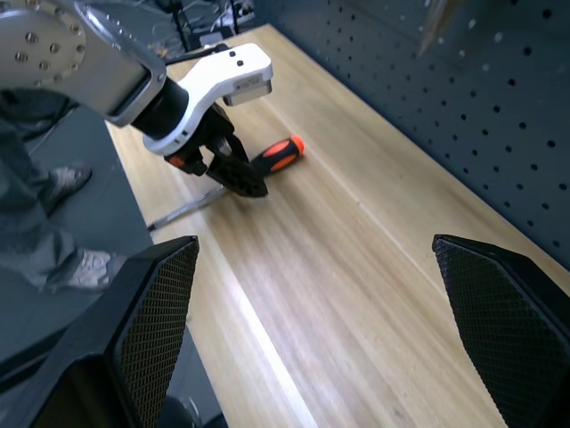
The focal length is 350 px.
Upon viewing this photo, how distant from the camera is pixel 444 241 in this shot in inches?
3.90

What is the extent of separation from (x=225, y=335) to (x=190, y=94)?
0.210 m

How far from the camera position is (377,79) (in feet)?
1.485

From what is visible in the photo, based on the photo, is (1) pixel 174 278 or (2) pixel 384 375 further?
(2) pixel 384 375

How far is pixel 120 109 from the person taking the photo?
26.0cm

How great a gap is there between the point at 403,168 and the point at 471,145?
70 millimetres

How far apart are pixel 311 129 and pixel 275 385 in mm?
290

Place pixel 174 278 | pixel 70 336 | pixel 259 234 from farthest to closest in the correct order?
pixel 259 234 → pixel 174 278 → pixel 70 336

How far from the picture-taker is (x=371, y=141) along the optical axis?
1.360 ft

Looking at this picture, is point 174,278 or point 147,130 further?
point 147,130

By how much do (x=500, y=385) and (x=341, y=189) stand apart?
318 millimetres

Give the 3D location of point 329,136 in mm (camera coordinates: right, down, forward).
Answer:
(59, -91, 428)

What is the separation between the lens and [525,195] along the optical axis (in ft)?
1.069

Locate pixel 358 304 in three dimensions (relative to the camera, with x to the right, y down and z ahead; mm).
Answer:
(70, 83, 316)

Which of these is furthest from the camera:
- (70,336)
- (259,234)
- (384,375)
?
(259,234)

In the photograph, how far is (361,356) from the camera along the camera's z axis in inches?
11.51

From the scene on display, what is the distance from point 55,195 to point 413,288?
1.322m

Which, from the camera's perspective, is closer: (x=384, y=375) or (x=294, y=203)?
(x=384, y=375)

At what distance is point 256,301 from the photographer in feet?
1.080

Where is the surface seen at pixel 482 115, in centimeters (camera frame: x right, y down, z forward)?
(19.0, -9.0, 32.8)

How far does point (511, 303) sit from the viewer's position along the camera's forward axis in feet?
0.229

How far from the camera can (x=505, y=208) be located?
35.0cm
